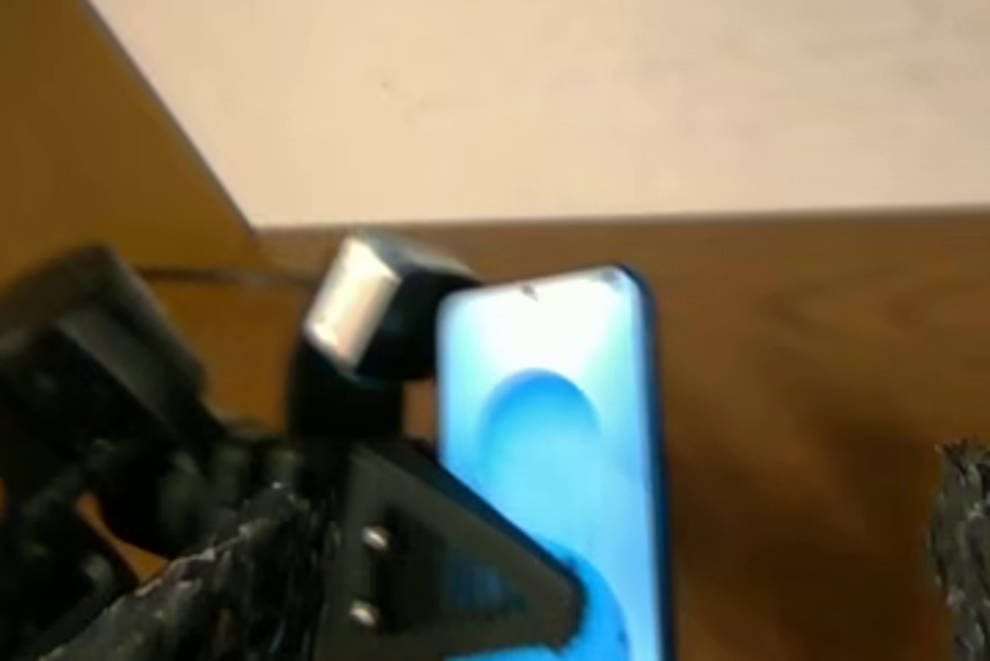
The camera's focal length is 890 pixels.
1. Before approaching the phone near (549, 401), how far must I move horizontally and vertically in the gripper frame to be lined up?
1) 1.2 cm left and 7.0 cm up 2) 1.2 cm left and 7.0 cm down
2) 1.2 cm left and 7.0 cm down
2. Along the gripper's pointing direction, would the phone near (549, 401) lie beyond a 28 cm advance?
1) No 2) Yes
1) No
